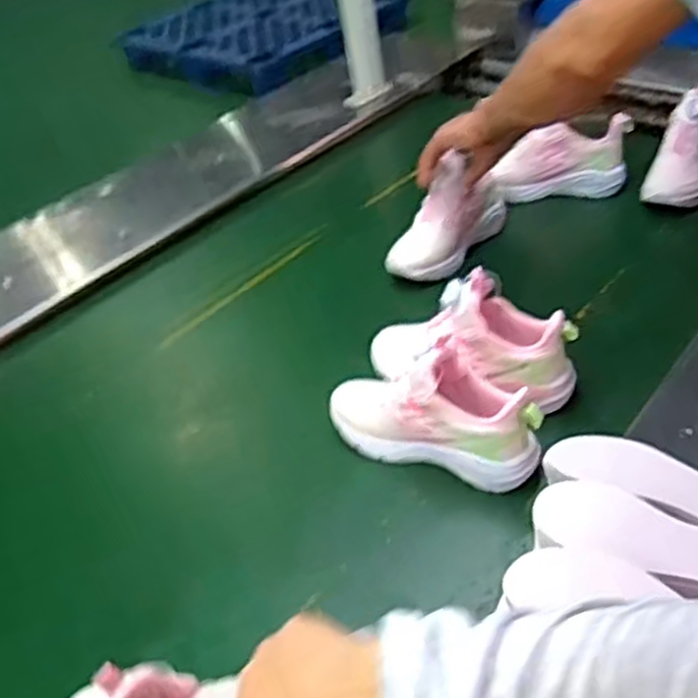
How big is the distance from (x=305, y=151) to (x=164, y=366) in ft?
2.074

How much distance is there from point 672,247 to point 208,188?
75.7 cm

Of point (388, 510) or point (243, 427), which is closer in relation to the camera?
point (388, 510)

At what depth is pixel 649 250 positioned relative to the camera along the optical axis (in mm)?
1134

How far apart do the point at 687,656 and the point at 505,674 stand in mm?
82

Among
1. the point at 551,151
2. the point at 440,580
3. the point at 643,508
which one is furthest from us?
the point at 551,151

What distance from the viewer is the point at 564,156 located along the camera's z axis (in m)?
1.243

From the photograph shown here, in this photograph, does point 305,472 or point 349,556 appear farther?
point 305,472

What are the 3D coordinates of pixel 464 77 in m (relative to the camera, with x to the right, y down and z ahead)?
(0.245, -0.521, 1.663)

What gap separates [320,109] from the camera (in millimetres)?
1557

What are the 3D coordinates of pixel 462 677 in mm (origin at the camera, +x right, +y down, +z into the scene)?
(50, 149, 322)

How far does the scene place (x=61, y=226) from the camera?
4.190ft

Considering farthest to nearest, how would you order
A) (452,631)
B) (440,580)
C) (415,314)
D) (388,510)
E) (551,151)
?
(551,151), (415,314), (388,510), (440,580), (452,631)

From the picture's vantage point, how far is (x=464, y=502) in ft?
2.546

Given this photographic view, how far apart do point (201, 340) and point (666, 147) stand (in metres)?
0.742

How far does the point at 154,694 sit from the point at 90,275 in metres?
0.810

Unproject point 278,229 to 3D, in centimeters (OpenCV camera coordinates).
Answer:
(-10.3, -17.7, 134.4)

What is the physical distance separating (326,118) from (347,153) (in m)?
0.087

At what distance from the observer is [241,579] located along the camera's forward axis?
0.774 meters

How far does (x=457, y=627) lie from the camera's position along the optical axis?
13.58 inches

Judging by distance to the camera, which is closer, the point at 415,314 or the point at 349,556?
the point at 349,556

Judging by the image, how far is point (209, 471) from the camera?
90.3 cm

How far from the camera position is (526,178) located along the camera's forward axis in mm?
1258
